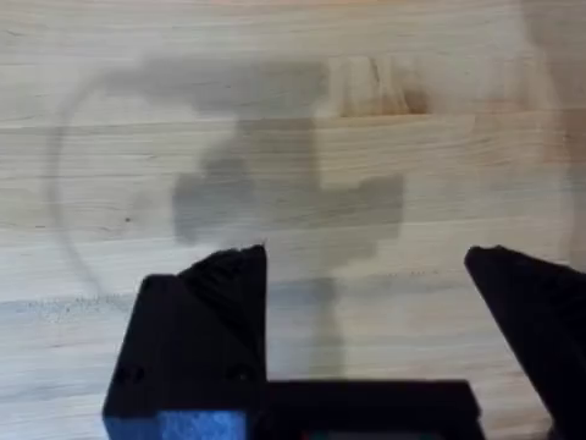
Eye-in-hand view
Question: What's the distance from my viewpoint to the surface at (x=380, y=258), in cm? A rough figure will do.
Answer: 40 cm

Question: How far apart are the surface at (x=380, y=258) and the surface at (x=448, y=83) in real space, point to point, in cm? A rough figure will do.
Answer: 16 cm

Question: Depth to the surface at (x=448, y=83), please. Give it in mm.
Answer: 375 mm

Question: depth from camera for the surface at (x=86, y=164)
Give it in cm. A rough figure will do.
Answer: 34 cm

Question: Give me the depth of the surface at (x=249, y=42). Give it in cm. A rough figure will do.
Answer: 34 cm

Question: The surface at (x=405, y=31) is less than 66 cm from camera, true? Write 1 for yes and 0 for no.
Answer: 1

